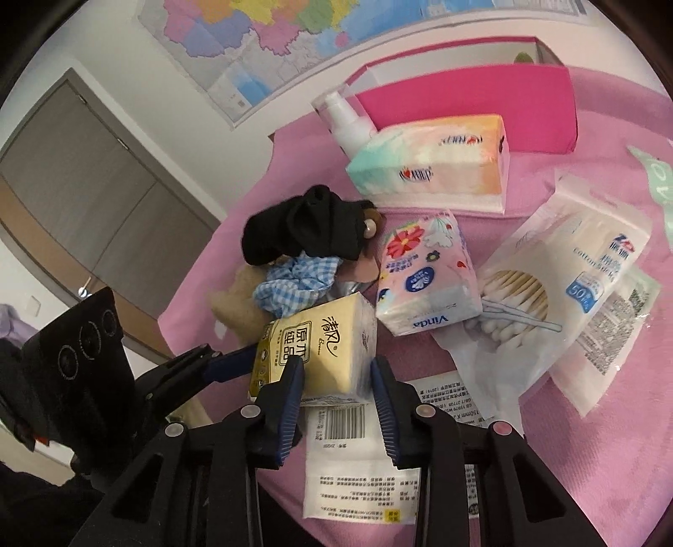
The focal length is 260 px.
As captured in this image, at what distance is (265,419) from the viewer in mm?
75

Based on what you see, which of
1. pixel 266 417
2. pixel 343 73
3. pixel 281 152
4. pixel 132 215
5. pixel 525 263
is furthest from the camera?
pixel 132 215

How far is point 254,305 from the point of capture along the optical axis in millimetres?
171

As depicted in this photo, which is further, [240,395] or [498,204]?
[240,395]

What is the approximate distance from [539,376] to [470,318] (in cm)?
4.9

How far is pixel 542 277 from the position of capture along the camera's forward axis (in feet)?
0.339

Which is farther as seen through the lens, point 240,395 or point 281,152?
point 281,152

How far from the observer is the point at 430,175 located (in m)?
0.163

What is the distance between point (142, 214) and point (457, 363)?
4.911ft

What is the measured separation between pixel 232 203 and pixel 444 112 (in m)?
1.248

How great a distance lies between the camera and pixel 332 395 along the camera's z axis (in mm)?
106

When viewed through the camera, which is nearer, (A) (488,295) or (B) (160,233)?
(A) (488,295)

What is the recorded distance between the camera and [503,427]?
0.062 m

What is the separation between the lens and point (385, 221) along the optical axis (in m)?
0.216

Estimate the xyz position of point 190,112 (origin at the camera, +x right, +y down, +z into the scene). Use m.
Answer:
(-0.530, -0.658, 0.643)

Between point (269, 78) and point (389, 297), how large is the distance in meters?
0.614

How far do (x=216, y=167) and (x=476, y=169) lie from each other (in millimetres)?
1115

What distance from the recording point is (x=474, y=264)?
0.490ft

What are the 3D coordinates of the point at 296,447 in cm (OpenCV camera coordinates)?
(-2.8, 9.9, 14.8)

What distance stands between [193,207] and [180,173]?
0.218 metres

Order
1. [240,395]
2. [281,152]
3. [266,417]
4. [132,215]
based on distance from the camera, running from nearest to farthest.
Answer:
[266,417] < [240,395] < [281,152] < [132,215]

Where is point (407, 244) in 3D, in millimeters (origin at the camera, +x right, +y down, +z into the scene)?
(42, -31, 151)

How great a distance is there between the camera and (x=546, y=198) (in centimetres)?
13.9

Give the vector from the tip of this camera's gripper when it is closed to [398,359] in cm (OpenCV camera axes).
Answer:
(3.4, 0.1, 1.8)

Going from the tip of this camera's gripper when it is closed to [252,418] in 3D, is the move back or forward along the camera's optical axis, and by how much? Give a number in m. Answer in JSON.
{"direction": "back", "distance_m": 0.058}

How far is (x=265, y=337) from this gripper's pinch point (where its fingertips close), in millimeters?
51

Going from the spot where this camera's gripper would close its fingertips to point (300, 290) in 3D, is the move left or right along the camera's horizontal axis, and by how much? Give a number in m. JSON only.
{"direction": "left", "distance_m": 0.024}
